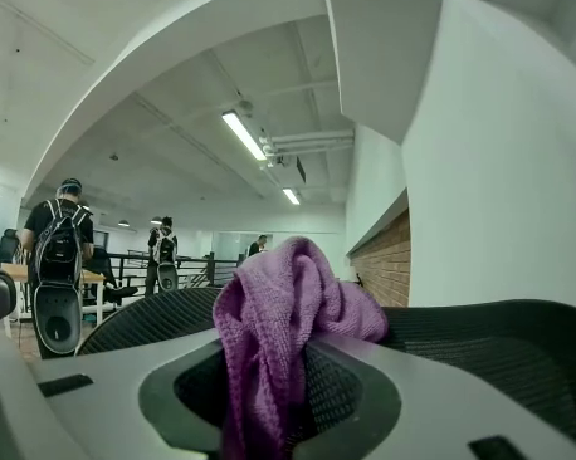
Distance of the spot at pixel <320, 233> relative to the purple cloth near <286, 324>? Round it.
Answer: 4.8 metres
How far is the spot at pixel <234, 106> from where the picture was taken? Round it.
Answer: 2.3 metres
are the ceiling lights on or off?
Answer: on
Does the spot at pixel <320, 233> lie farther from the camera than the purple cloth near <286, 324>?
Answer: Yes
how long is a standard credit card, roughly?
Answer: about 8.6 cm
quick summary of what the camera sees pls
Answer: A purple cloth is draped over a grey and black piece in the foreground, with people wearing backpack-like gear standing in a white-walled indoor space behind it.
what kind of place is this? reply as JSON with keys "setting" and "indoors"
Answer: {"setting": "office or workshop space", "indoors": true}
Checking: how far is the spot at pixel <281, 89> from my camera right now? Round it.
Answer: 2.1 metres
